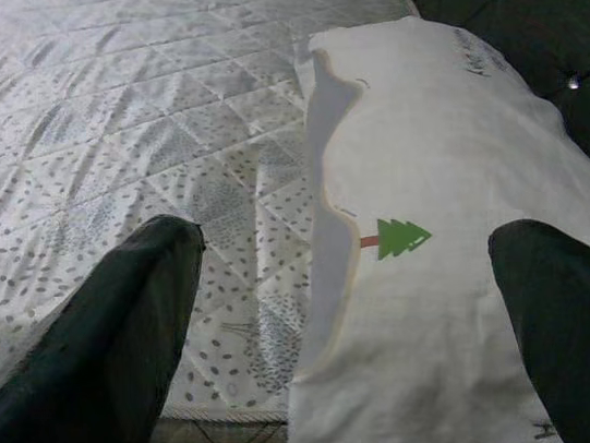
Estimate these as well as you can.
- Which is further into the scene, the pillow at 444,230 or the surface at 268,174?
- I'd go with the surface at 268,174.
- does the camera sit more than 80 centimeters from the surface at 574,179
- no
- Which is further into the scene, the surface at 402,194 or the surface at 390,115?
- The surface at 390,115, by depth.
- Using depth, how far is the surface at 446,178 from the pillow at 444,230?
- Roughly 5.6 centimeters.
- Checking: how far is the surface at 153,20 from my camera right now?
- 85.0 centimeters.
